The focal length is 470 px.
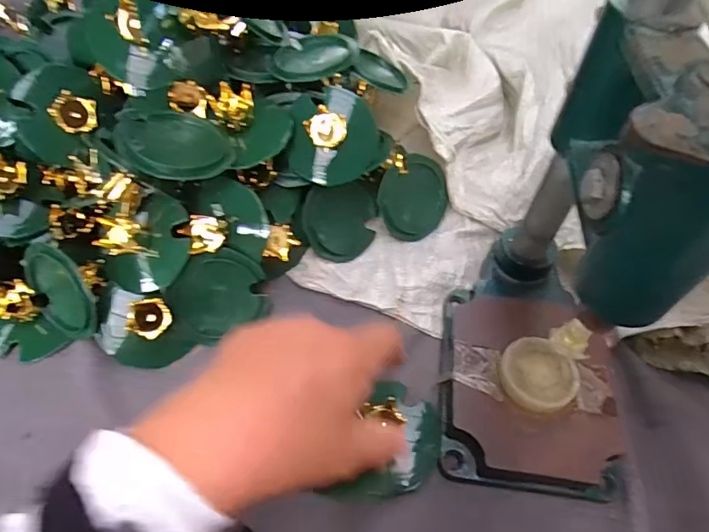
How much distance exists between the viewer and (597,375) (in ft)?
1.10

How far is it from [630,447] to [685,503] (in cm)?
4.2

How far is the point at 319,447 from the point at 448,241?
10.45 inches

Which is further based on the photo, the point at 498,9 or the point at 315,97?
the point at 498,9

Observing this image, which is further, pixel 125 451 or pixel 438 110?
pixel 438 110

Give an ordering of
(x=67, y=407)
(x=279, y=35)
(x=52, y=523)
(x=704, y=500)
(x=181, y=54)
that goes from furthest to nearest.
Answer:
1. (x=279, y=35)
2. (x=181, y=54)
3. (x=67, y=407)
4. (x=704, y=500)
5. (x=52, y=523)

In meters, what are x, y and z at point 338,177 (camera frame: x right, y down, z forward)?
(-0.015, -0.084, 0.448)

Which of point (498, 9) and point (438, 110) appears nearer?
point (438, 110)

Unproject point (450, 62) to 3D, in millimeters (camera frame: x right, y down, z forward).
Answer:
(113, -240, 557)

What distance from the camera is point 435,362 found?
1.210 ft

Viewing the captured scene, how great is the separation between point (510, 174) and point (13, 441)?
444mm

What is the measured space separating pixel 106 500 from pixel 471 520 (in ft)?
0.76

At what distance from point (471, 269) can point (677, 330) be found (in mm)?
160

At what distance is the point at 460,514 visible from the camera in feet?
1.01

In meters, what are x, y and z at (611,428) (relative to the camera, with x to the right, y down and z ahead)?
(0.172, 0.109, 0.317)

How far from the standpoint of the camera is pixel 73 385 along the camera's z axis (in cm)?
34.9

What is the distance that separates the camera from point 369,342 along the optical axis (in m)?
0.24

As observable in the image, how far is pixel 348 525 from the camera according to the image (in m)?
0.30

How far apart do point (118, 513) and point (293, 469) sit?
0.210 feet

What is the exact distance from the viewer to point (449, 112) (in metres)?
0.46

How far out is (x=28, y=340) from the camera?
37.1cm

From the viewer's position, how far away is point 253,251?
363mm

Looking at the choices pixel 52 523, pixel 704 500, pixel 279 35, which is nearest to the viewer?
pixel 52 523
